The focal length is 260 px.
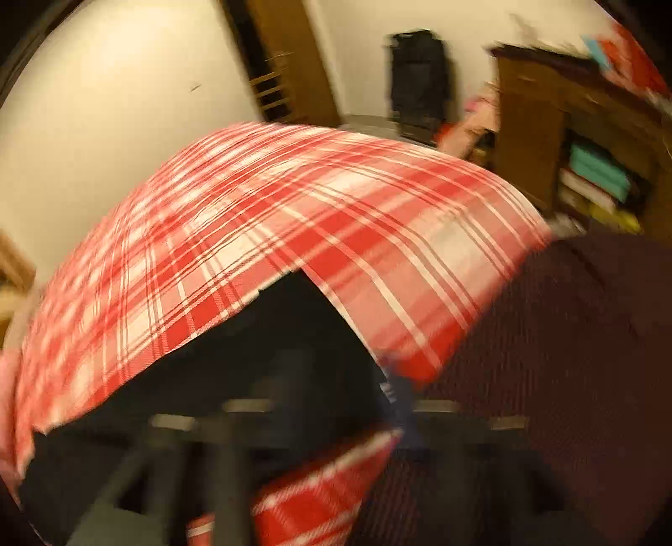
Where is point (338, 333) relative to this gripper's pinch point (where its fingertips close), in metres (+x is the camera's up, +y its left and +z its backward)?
(0.002, 0.001, -0.071)

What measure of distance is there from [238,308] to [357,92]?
275.4 centimetres

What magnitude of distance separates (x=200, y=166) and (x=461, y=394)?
874 mm

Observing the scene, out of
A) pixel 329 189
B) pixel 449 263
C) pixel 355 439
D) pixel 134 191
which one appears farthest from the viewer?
pixel 134 191

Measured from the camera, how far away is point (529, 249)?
0.213 metres

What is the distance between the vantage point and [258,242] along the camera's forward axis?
0.299 meters

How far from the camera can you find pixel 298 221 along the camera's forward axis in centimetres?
30.1

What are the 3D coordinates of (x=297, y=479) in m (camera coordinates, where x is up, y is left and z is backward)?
(-0.136, 0.029, -0.147)

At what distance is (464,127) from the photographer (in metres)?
1.118

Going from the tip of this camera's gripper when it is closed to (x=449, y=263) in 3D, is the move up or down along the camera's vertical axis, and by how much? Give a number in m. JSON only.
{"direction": "up", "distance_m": 0.059}

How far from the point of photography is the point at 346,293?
222 millimetres

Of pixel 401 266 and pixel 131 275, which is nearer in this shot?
pixel 401 266

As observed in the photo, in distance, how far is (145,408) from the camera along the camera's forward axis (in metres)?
0.191

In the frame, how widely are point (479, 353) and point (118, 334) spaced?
0.438 meters

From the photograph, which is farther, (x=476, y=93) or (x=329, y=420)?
(x=476, y=93)

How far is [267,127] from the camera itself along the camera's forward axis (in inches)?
30.23

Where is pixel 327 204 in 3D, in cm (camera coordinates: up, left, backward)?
(10.6, 1.3, -31.1)

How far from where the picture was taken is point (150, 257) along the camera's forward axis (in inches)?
15.10

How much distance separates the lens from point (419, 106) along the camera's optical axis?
4.951 ft

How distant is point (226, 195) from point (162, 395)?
1.228ft

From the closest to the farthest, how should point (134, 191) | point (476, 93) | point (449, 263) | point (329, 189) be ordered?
point (449, 263)
point (329, 189)
point (134, 191)
point (476, 93)

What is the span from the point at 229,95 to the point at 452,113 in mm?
1878

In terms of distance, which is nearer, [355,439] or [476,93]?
[355,439]

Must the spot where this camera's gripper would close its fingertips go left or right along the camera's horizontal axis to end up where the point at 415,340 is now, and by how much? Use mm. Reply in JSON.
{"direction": "right", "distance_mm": 58}

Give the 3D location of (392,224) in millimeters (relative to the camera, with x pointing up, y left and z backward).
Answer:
(66, -56, -259)

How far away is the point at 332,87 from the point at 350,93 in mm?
253

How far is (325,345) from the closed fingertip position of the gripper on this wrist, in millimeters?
68
